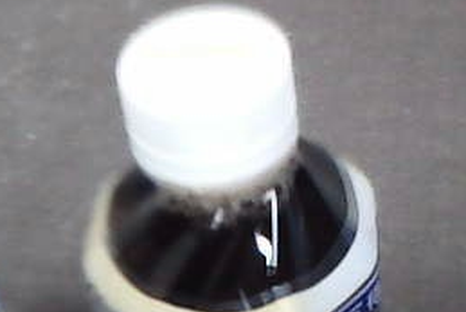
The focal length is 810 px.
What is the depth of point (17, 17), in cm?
53.7
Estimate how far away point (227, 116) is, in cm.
13.4
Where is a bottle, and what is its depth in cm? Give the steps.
Location: (231, 247)
Edges: (85, 266), (376, 266)
Apparent size = 376 - 85 = 291 px
True size ~ 5.6 cm
Depth = focal length * true size / apparent size = 810 * 5.6 / 291 = 15.6 cm
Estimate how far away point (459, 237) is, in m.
0.370
